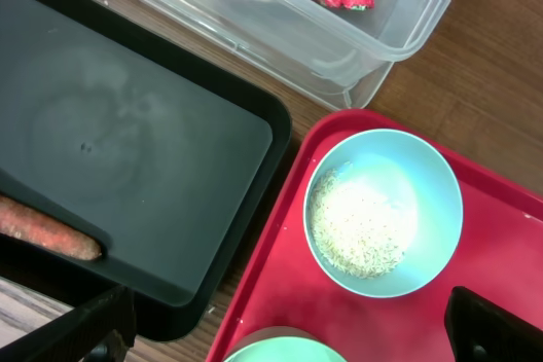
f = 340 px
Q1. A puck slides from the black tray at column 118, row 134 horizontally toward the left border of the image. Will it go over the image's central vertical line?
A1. no

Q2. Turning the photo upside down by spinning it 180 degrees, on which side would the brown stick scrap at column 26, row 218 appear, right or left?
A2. right

